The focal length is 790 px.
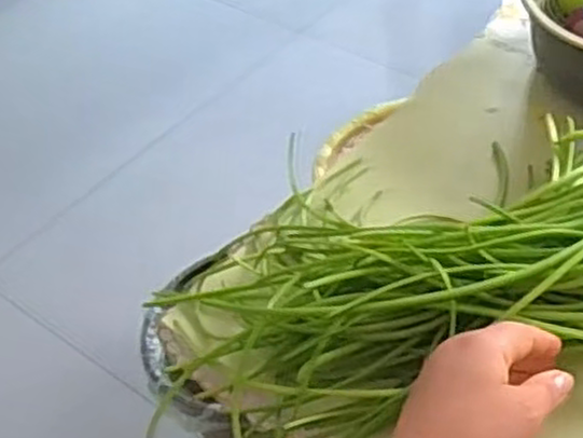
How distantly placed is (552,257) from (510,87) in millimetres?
283

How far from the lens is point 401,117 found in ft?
2.31

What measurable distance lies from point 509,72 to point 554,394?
401mm

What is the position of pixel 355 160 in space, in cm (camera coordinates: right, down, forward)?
(5.3, -4.7, 66.0)

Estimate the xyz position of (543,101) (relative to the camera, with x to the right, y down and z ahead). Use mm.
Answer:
(216, -100, 673)

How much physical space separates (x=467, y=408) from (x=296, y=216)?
280 millimetres

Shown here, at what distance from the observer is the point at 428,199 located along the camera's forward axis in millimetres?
626

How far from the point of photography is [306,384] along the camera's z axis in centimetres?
47.7

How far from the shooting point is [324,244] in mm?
577

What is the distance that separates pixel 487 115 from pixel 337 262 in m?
0.25

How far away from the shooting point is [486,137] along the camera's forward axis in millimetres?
677

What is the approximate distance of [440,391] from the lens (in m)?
0.38

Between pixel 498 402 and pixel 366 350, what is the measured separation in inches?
5.22

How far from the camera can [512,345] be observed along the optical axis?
409 mm

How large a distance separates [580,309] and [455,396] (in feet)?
0.48

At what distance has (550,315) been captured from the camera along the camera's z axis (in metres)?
0.47

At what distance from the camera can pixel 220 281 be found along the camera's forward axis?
578 mm

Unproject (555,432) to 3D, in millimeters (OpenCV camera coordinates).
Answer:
(158, 127, 451)
